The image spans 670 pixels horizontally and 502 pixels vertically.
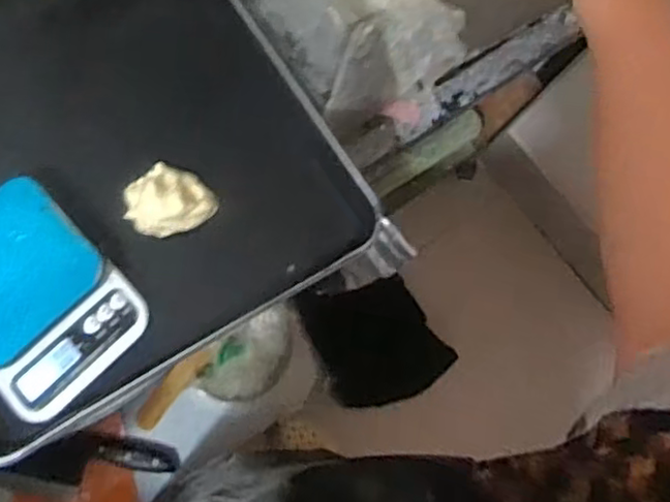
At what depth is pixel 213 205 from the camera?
2.010ft

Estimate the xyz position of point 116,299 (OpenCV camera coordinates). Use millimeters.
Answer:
(-196, 42, 582)

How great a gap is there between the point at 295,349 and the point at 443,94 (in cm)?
39.4

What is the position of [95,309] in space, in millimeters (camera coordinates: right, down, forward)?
(-213, 51, 576)

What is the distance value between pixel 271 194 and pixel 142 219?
0.206m

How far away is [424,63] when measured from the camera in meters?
0.544

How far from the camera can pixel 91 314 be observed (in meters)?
0.575

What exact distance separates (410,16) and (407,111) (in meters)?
0.313

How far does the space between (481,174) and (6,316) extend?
3.977 feet

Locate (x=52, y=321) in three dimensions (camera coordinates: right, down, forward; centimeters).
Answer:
(-24.7, 6.2, 56.3)

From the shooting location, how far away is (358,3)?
495 millimetres

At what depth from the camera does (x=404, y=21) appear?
51.0 centimetres

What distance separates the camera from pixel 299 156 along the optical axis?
0.763 meters

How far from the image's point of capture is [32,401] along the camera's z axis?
0.552 meters

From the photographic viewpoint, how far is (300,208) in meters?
0.768

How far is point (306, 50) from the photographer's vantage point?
0.592m

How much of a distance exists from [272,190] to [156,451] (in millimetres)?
399
